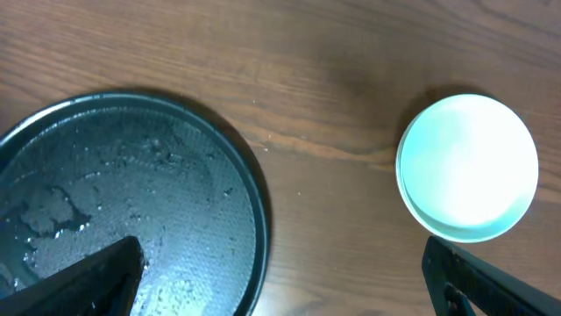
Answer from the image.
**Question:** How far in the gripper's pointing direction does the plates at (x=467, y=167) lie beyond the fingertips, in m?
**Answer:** 0.27 m.

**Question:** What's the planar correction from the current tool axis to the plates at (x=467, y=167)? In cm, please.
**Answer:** Right by 25 cm; down by 10 cm.

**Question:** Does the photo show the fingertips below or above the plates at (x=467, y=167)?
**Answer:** Below.

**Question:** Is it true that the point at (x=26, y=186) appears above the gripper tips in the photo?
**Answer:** Yes.

